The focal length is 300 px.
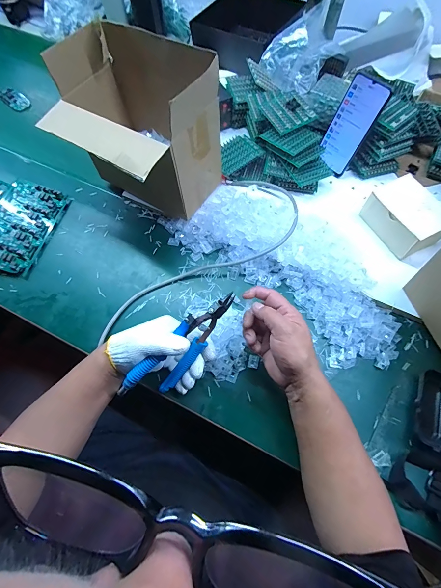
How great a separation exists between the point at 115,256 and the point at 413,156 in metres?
0.65

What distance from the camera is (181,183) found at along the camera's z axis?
0.50 m

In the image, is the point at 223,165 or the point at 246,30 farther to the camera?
the point at 246,30

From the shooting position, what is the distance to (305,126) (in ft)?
1.91

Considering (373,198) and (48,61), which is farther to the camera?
(373,198)

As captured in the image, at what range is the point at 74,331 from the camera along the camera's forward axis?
0.51 m

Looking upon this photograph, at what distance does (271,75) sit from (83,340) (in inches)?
24.03

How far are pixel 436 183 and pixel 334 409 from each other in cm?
54.2

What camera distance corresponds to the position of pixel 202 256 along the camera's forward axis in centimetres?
57.1

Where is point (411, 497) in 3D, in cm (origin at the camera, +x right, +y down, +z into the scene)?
(25.3, 27.1, 40.4)

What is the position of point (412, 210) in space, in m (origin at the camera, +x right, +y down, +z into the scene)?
(0.342, -0.148, 0.543)

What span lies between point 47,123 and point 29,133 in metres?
0.36

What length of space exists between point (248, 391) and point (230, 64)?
2.943 feet

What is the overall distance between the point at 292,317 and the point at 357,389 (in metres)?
0.18

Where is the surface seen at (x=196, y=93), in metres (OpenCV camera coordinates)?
(-0.033, -0.276, 0.419)

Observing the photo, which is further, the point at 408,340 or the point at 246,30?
the point at 246,30

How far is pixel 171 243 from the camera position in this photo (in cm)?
57.9

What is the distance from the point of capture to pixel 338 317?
1.647 feet

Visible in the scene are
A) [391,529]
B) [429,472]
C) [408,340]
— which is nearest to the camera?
[391,529]

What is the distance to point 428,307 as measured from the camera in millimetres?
468

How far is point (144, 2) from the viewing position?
0.71 metres

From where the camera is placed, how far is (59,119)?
1.541 ft

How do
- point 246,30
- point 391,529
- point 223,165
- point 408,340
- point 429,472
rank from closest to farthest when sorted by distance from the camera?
point 391,529
point 429,472
point 408,340
point 223,165
point 246,30
